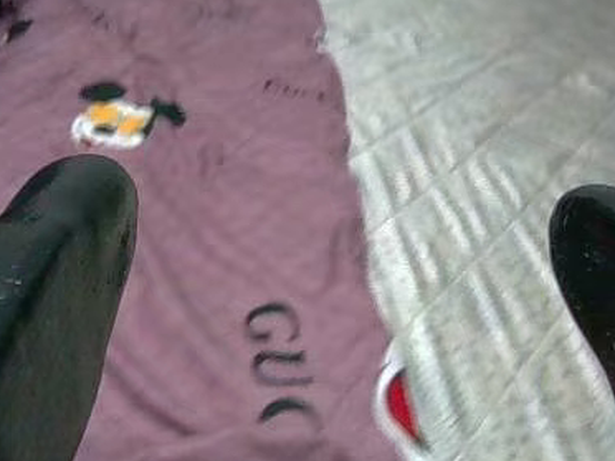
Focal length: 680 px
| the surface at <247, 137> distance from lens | 71 cm |
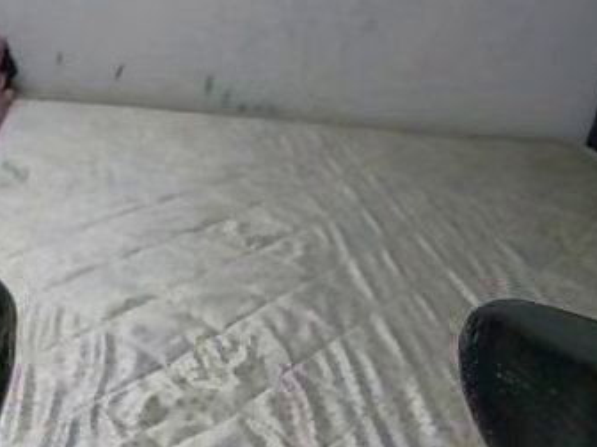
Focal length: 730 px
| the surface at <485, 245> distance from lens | 108 cm |
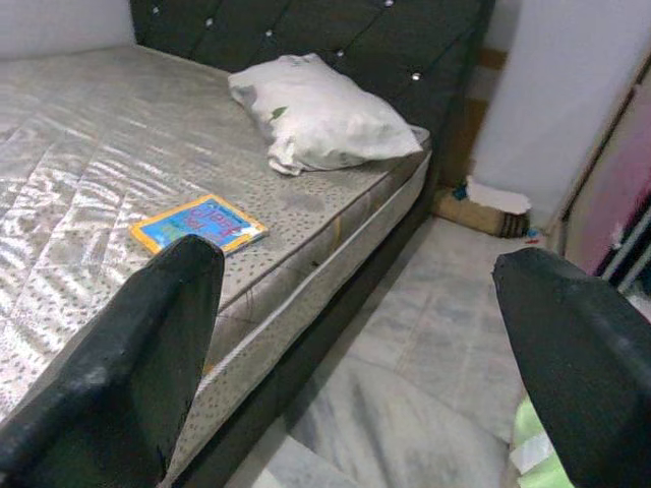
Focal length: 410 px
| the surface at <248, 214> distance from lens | 78 cm |
